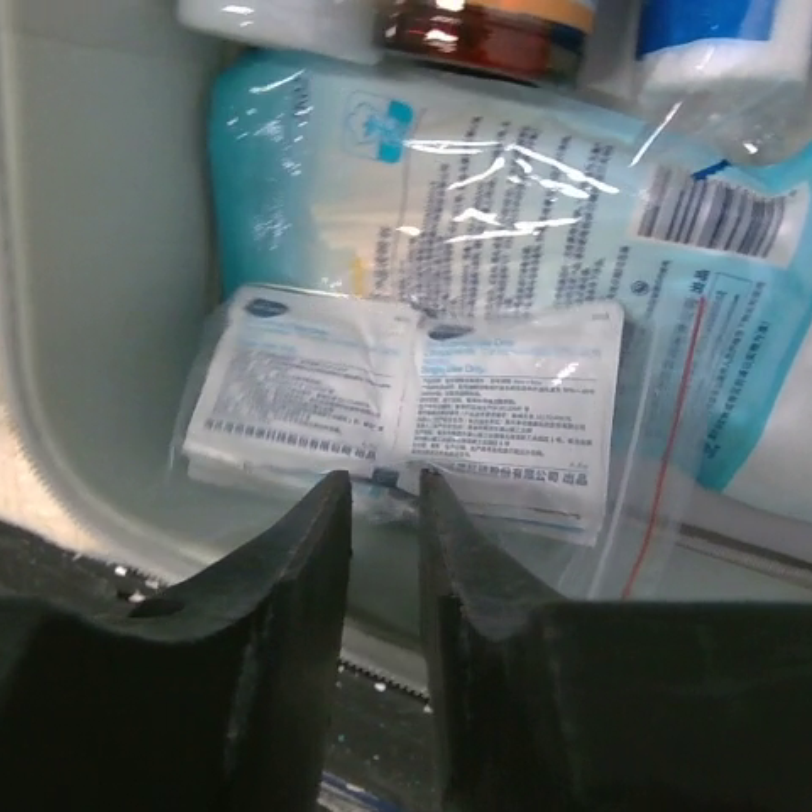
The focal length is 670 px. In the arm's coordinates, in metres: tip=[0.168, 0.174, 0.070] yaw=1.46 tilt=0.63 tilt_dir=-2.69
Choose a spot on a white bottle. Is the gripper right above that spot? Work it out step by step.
White bottle: pixel (322, 26)
Spot straight below the gripper: (394, 475)
Gap right in the image ≈ -0.021 m
Gap up in the image ≈ 0.095 m
Image right, in the arm's axes = (cos(yaw), sin(yaw)) = (cos(1.46), sin(1.46)) = (0.111, 0.994)
Image up, in the arm's axes = (-sin(yaw), cos(yaw)) = (-0.994, 0.111)
Move = gap right × image right + gap up × image up = -0.021 × (0.111, 0.994) + 0.095 × (-0.994, 0.111) = (-0.097, -0.010) m
Target = tip + move = (0.168, 0.174) + (-0.097, -0.010) = (0.071, 0.164) m
Distance to move = √((-0.097)² + (-0.010)²) = 0.098 m
Lined up (within 0.02 m)? 0.098 ≥ 0.02, so no
